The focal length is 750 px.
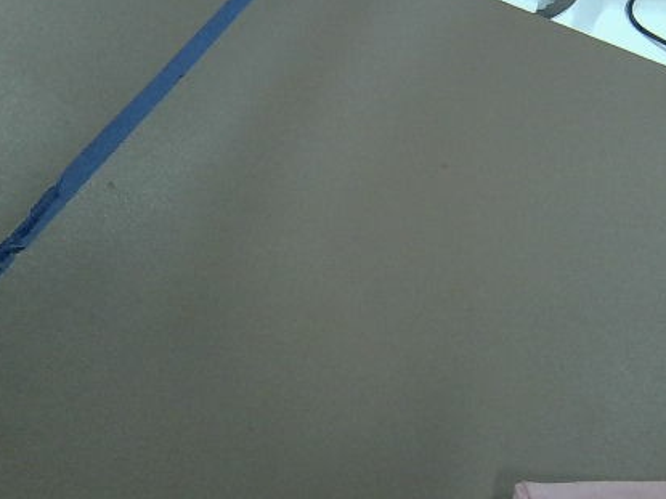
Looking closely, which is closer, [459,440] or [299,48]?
[459,440]

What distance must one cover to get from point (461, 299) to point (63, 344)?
13.7 centimetres

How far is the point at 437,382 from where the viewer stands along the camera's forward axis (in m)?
0.251

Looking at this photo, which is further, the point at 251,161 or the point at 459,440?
the point at 251,161

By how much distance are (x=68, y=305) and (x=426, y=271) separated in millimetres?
125

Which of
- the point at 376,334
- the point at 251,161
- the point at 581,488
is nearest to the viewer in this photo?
the point at 581,488

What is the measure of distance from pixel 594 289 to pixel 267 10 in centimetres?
19.4

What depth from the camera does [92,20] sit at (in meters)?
0.334

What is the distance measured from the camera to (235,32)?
339 millimetres

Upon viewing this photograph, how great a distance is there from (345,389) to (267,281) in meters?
0.049

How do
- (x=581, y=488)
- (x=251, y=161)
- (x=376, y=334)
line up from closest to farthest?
(x=581, y=488) → (x=376, y=334) → (x=251, y=161)

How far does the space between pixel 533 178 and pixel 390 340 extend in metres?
0.101

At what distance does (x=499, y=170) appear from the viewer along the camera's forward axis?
0.308 metres

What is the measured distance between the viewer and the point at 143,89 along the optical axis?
1.029ft

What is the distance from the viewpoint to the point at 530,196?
30.2 centimetres

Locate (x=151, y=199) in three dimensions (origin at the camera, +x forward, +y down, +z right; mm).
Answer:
(282, -18, -67)

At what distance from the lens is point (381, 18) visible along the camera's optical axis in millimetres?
354

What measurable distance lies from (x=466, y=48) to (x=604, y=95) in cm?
6.7

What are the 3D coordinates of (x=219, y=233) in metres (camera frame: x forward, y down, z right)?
(0.277, -0.006, -0.042)

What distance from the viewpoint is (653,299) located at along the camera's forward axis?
0.278m

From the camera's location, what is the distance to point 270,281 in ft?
0.876

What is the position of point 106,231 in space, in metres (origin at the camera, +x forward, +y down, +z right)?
(0.272, -0.006, -0.081)

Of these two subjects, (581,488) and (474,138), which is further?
(474,138)
